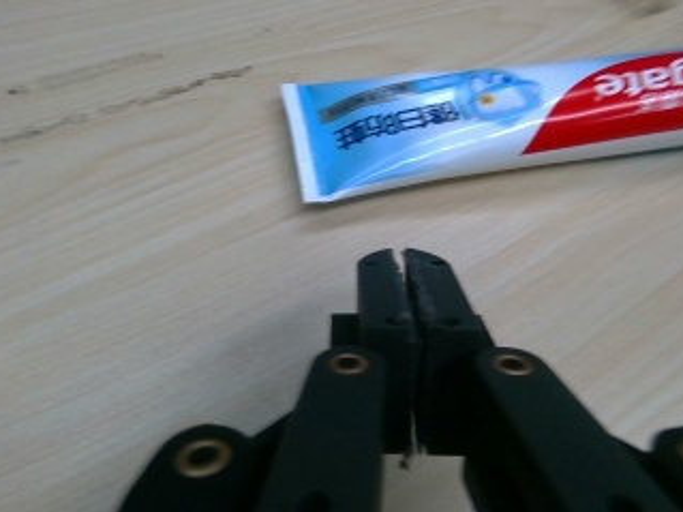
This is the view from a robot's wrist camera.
[INFO] the toothpaste tube at pixel (536,121) ↔ point (384,138) distance: 2.1 in
[INFO] distance from camera to the toothpaste tube at pixel (536,121): 6.3 in
[INFO] distance camera to point (384,138): 6.1 in
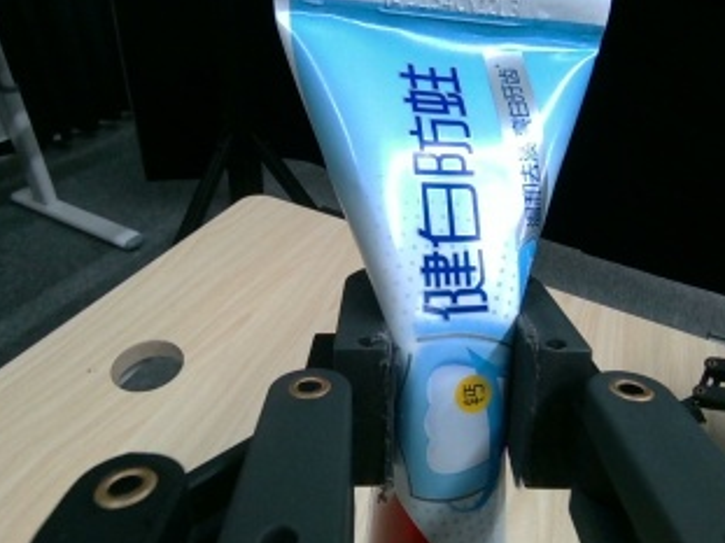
[INFO] point (304,59) ↔ the tube at pixel (448,259) distance: 1.6 in
[INFO] distance from camera to point (439,304): 3.2 in
[INFO] distance camera to point (304,59): 3.3 in
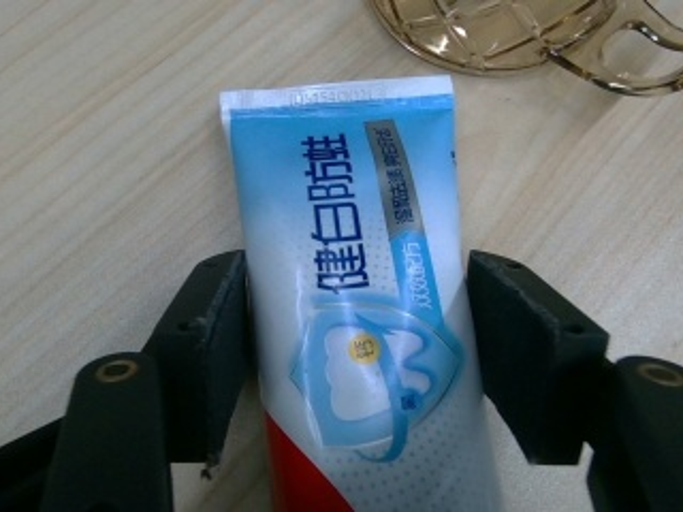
[INFO] the handle at pixel (643,50) ↔ the blue-and-white toothpaste tube at pixel (348,289) distance: 4.5 in
[INFO] distance from camera to the handle at pixel (643,50): 5.1 in
[INFO] distance camera to the blue-and-white toothpaste tube at pixel (348,289): 3.2 in
